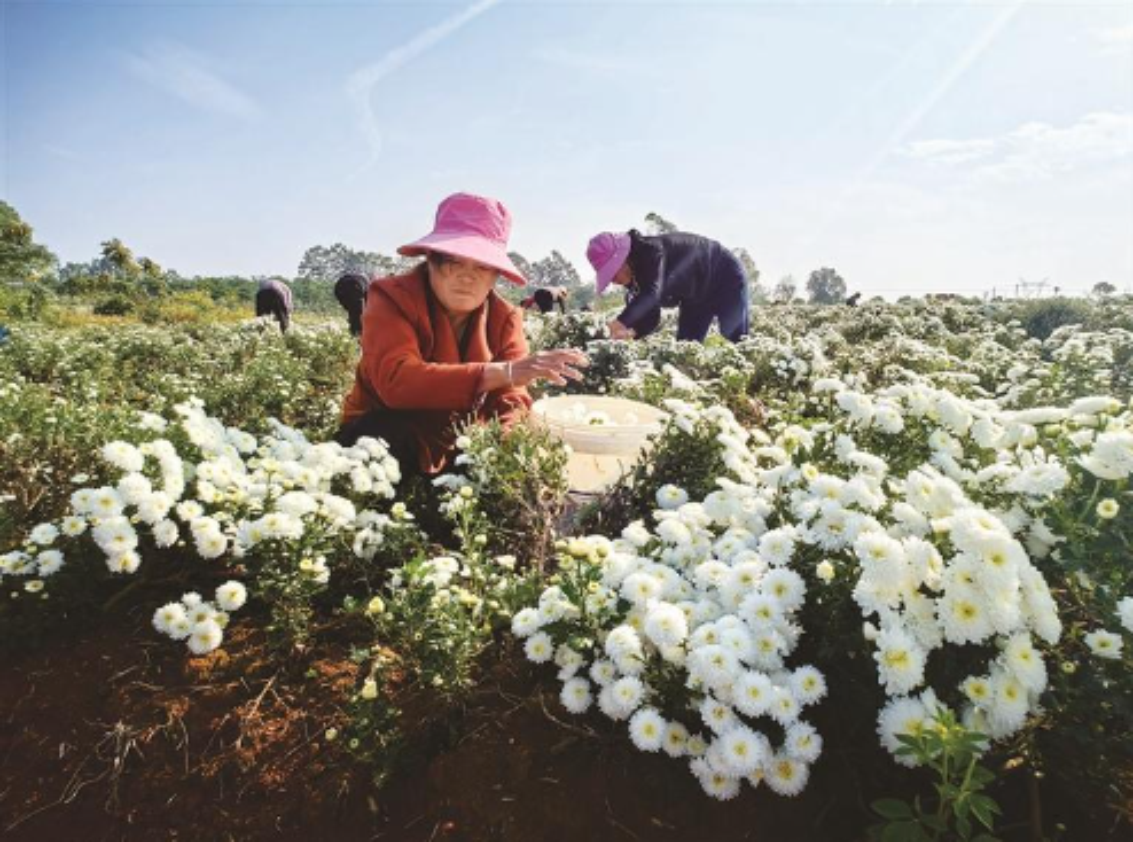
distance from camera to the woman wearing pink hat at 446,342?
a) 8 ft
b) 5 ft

a)

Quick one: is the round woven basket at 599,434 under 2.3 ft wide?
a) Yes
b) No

a)

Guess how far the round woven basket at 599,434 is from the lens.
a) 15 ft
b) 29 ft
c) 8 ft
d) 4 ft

c)

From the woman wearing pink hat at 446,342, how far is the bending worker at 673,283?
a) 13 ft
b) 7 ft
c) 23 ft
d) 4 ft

b)

